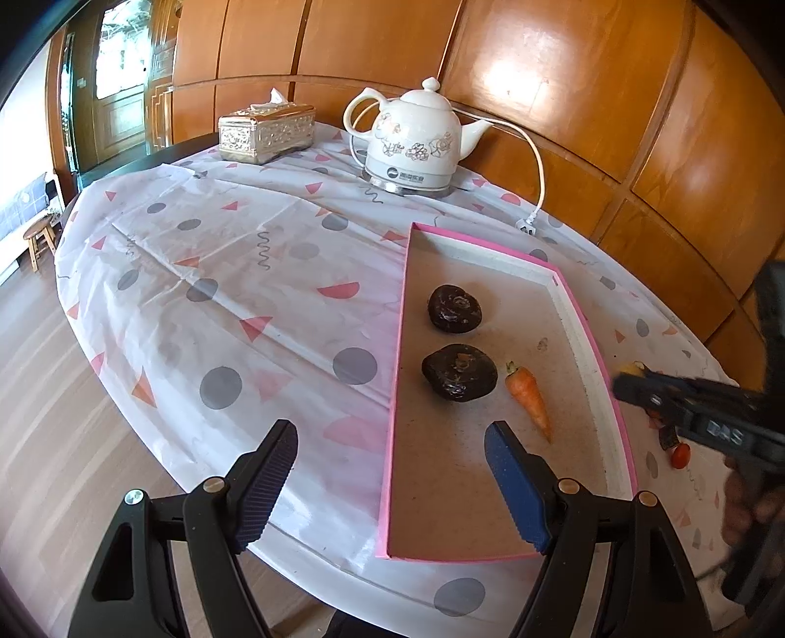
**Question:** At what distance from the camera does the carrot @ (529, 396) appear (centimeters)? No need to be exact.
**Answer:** Around 20 cm.

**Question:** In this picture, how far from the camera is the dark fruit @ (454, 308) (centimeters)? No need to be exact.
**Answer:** Around 23 cm.

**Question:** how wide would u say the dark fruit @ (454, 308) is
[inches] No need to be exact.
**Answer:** Around 2 in.

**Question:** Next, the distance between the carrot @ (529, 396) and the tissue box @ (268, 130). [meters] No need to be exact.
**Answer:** Around 0.56 m.

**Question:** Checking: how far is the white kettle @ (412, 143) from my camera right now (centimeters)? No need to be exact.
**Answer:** Around 37 cm.

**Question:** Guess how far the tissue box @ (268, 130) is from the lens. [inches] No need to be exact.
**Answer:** Around 16 in.

